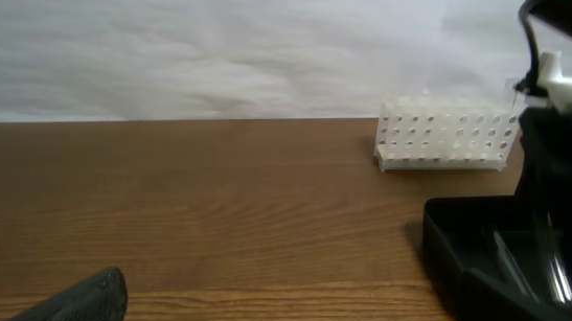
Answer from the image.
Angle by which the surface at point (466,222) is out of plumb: 7°
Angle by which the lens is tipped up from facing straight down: 60°
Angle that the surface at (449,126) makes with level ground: 89°
